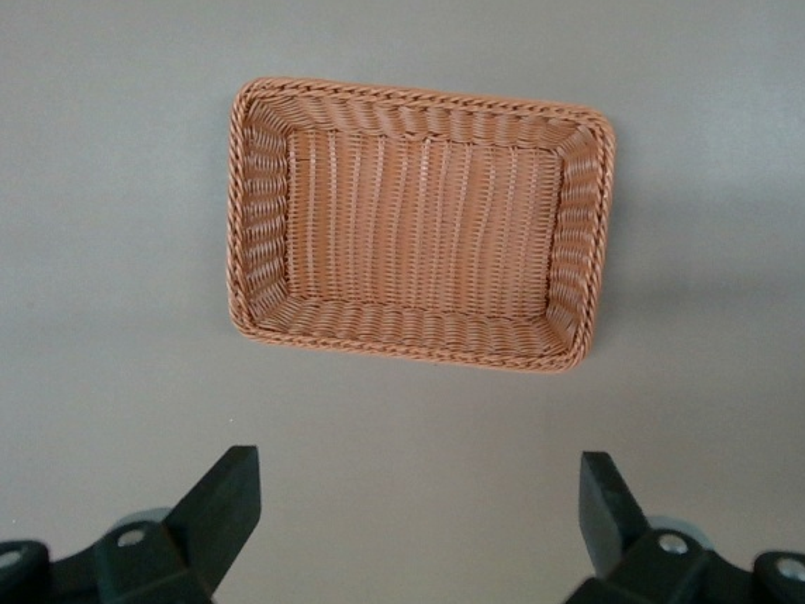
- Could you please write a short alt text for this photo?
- An empty woven basket sits on a plain grey surface, with two black gripper fingers at the bottom of the view.
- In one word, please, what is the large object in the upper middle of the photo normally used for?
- Storage
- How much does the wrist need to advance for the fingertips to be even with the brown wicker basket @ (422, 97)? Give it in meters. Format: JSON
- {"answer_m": 0.333}
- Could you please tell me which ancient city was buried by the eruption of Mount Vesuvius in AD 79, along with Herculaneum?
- Pompeii
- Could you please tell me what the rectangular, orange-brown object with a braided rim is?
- It is a wicker basket.
